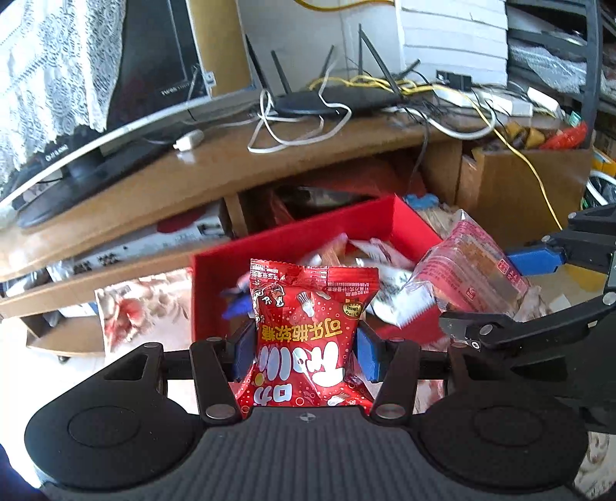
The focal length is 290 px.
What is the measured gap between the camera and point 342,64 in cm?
62.9

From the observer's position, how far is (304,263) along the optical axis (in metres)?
0.381

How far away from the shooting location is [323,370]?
13.6cm

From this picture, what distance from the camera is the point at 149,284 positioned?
1.302 ft

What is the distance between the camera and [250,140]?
0.442 metres

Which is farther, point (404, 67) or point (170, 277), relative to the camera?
point (404, 67)

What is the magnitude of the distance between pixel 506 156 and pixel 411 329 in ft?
1.234

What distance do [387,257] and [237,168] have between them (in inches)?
9.18

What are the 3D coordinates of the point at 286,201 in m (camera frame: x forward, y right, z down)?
(0.469, -0.035, -0.096)

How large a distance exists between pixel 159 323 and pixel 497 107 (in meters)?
0.784

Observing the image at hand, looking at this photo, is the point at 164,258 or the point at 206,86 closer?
the point at 164,258

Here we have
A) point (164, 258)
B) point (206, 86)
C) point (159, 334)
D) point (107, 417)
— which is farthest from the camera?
point (206, 86)

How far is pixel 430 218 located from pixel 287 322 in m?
0.354

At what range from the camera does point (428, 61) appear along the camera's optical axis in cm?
58.7

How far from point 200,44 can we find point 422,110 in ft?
1.344

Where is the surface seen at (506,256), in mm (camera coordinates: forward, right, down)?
(154, 128, -2)

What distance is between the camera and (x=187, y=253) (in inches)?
15.05

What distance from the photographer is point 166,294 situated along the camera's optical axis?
0.396 metres

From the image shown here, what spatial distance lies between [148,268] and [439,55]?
33.22 inches

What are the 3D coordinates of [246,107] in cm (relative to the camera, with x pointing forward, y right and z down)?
(64.0, -15.4, -38.2)

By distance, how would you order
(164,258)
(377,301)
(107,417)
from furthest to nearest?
(164,258), (377,301), (107,417)

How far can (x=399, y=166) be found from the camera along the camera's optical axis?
0.581 m

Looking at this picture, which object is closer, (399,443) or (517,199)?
(399,443)
